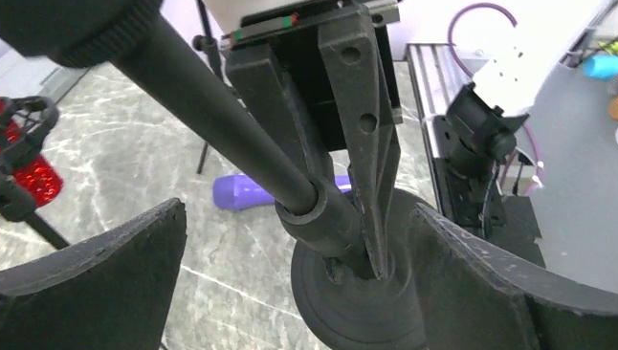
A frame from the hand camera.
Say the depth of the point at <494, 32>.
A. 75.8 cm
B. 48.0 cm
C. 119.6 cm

A

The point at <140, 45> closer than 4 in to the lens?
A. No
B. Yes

B

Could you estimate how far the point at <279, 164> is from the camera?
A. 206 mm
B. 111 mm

B

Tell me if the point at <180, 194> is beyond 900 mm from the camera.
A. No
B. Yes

A

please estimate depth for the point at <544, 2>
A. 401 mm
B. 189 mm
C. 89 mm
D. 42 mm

A

